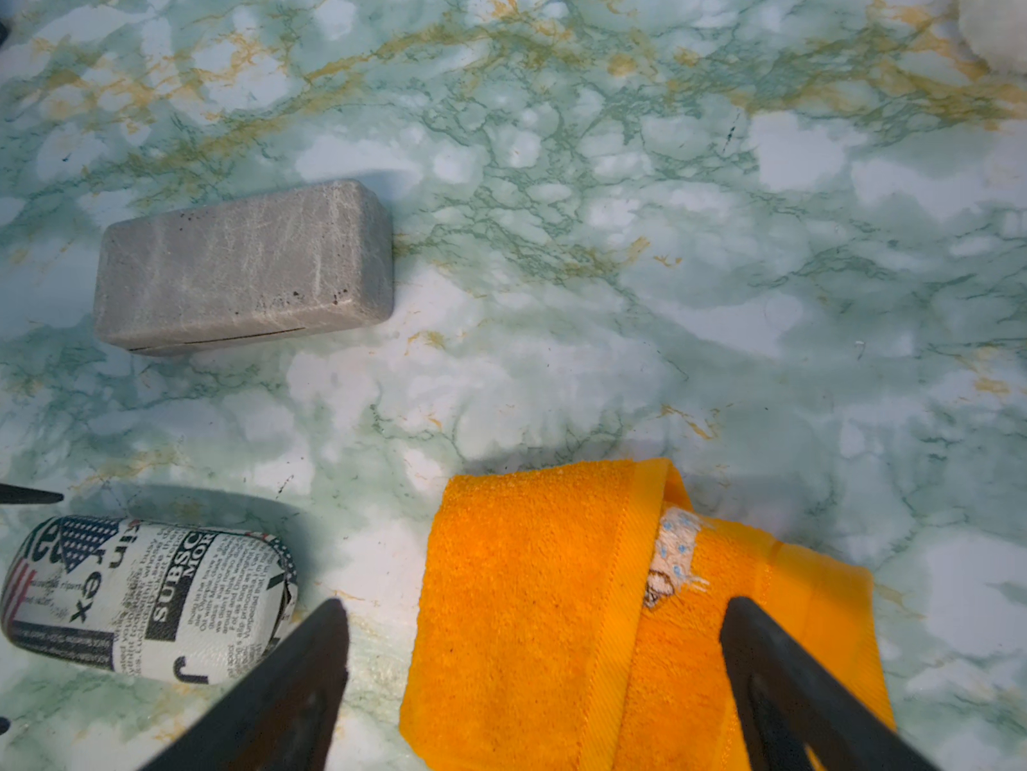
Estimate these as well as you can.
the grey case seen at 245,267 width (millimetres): 72
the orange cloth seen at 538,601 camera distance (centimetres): 17.1
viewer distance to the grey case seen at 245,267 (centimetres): 22.6
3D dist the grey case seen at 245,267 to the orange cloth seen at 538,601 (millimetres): 213
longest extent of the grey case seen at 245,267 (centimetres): 17.1
